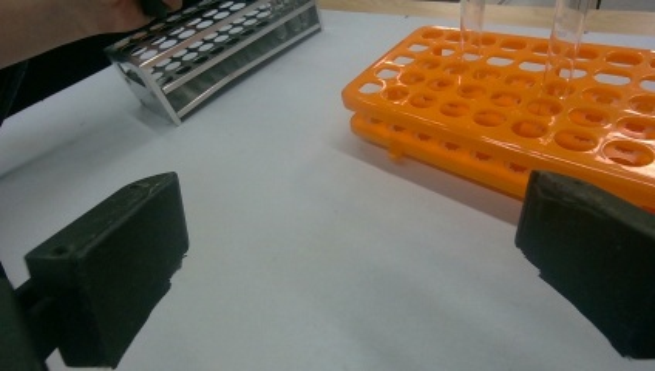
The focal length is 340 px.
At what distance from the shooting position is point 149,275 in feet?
0.236

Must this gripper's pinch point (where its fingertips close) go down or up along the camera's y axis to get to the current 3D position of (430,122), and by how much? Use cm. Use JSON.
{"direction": "up", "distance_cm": 4.6}

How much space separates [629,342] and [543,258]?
0.069 ft

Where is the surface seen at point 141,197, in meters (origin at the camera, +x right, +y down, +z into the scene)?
(-0.040, 0.003, 0.072)

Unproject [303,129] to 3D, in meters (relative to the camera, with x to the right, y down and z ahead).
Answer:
(-0.022, -0.053, 0.317)

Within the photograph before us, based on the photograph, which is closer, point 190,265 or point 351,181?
point 190,265

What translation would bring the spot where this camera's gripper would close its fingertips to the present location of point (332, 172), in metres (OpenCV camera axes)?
(-0.004, -0.017, 0.155)

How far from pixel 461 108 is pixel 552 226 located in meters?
0.157

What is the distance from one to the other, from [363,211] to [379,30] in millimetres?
297

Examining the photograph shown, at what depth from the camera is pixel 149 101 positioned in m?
0.386

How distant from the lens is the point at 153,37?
367 mm

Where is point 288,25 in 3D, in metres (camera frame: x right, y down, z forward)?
(-0.050, -0.205, 0.430)

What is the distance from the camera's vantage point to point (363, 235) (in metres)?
0.221

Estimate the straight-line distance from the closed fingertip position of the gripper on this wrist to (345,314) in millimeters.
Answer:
99

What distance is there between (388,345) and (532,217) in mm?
119

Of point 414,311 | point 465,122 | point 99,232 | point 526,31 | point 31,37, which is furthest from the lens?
point 526,31

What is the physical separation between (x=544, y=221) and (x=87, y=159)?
42.0cm

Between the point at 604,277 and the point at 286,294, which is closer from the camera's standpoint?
the point at 604,277

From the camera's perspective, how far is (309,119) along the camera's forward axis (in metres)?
0.325

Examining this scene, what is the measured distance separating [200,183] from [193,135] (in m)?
0.081

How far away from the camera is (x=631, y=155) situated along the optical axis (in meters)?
0.165

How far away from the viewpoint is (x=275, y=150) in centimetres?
30.3

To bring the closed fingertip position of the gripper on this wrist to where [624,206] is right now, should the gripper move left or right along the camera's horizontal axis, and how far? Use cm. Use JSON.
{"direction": "right", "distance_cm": 4.9}

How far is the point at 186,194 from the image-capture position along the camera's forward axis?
0.941ft

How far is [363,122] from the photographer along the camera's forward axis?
263 millimetres

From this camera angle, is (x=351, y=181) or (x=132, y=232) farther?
(x=351, y=181)

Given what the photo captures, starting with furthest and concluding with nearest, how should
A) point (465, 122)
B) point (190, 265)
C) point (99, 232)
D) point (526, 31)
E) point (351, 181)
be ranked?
point (526, 31), point (351, 181), point (190, 265), point (465, 122), point (99, 232)
